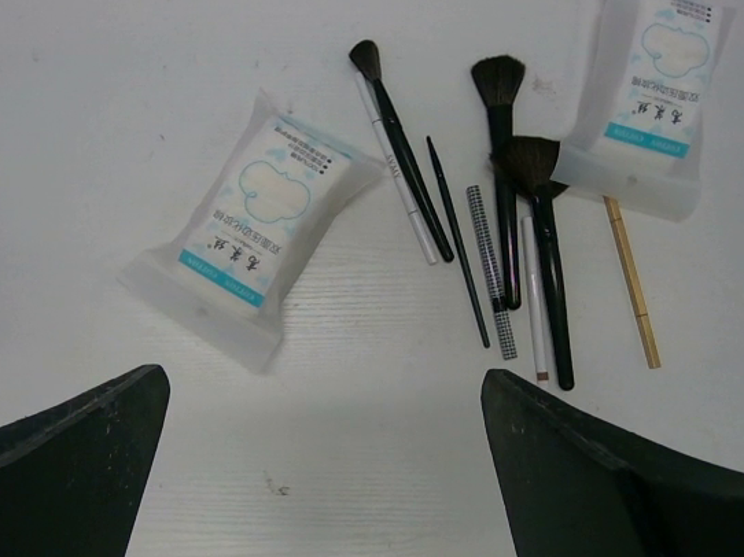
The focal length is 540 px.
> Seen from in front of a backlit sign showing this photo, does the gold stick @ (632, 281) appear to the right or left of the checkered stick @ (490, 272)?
Right
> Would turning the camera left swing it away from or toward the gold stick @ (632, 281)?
Away from
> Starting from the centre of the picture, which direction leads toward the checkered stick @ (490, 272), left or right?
Right
